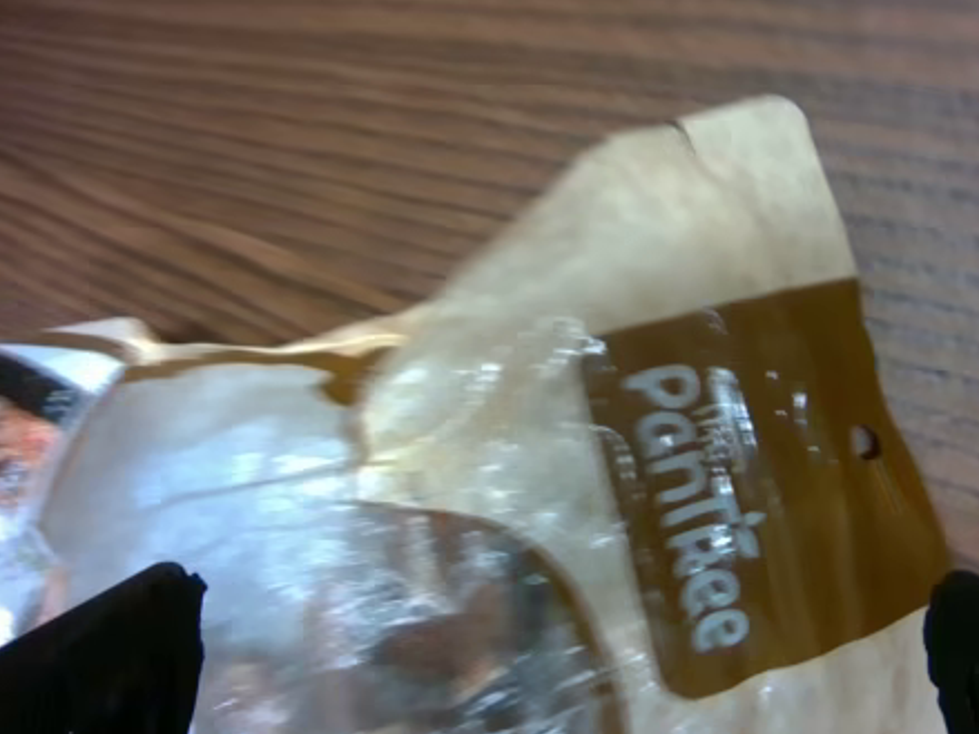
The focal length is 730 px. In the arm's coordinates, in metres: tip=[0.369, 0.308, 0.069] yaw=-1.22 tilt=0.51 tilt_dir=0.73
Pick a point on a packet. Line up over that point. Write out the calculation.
Packet: at (540, 507)
Spot straight below the gripper: (639, 518)
Offset right in the image ≈ -0.021 m
Offset up in the image ≈ 0.002 m
Image right, in the arm's axes = (cos(yaw), sin(yaw)) = (cos(-1.22), sin(-1.22)) = (0.344, -0.939)
Image up, in the arm's axes = (-sin(yaw), cos(yaw)) = (0.939, 0.344)
Move = offset right × image right + offset up × image up = -0.021 × (0.344, -0.939) + 0.002 × (0.939, 0.344) = (-0.005, 0.020) m
Target = tip + move = (0.369, 0.308) + (-0.005, 0.020) = (0.364, 0.328) m
Distance to move = √((-0.005)² + 0.020²) = 0.021 m
Lined up already (within 0.02 m)? 0.021 ≥ 0.02, so no
